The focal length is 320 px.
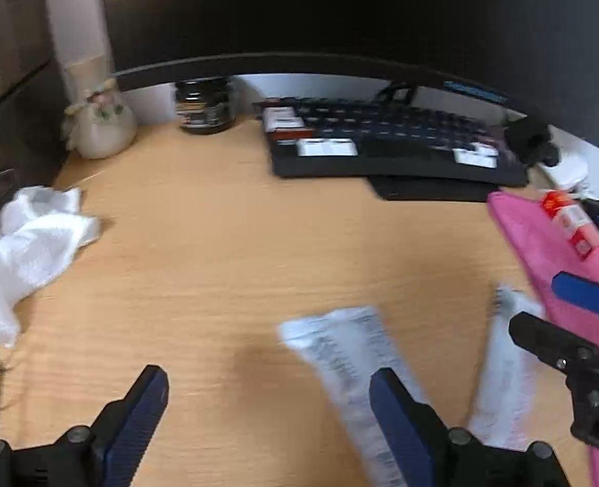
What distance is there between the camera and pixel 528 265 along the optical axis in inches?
9.06

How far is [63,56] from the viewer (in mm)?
237

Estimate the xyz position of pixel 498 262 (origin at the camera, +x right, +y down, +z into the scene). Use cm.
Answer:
(16.9, 1.0, 23.1)

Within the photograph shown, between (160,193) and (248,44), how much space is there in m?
0.14

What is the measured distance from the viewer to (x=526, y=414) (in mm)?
143

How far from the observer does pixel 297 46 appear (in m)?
0.18

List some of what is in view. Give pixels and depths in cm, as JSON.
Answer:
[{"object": "dark jar", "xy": [203, 105], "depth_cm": 29.1}, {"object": "crumpled white cloth", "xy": [28, 253], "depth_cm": 16.5}, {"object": "cluttered desk", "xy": [218, 253], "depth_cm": 20.6}, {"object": "pale vase", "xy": [99, 123], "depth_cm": 25.6}, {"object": "keyboard", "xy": [384, 150], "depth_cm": 27.6}]

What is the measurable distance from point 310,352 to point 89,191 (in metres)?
0.24

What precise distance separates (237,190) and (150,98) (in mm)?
183

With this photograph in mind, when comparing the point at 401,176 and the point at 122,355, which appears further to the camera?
the point at 401,176

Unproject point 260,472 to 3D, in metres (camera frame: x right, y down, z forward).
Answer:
(-0.016, 0.106, 0.119)

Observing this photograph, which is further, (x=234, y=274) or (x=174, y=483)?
(x=234, y=274)

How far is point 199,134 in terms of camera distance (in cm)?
31.4

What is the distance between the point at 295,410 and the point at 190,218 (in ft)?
0.51

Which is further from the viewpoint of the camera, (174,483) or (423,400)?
(423,400)

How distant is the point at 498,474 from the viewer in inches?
2.06

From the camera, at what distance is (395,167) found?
0.904ft

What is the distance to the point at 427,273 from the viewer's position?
21.2cm
